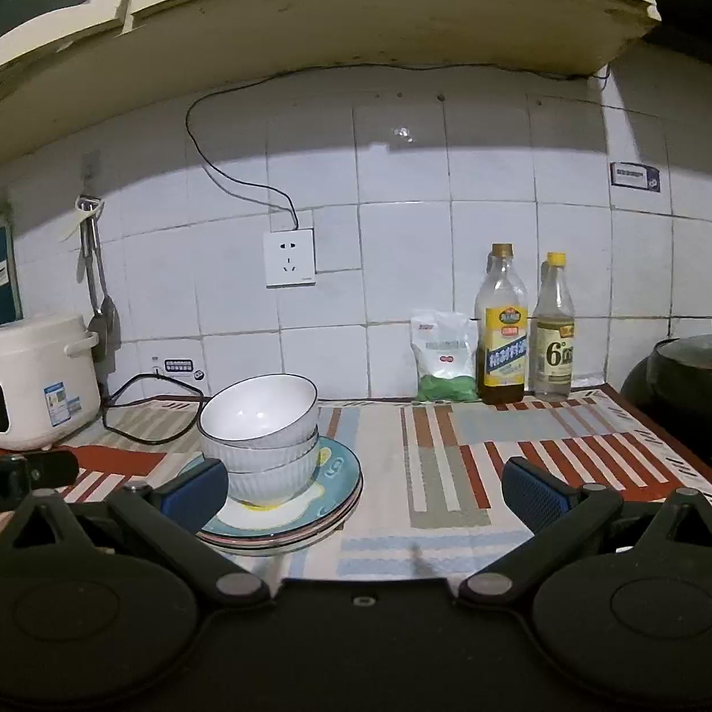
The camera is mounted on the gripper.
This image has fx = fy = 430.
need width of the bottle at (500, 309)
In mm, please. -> About 79 millimeters.
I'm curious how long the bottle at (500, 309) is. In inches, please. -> About 10.2 inches.
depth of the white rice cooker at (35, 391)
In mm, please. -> About 525 millimeters.
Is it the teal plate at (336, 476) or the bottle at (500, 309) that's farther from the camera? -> The bottle.
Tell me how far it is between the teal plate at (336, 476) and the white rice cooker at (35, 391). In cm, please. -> About 50.5 centimeters.
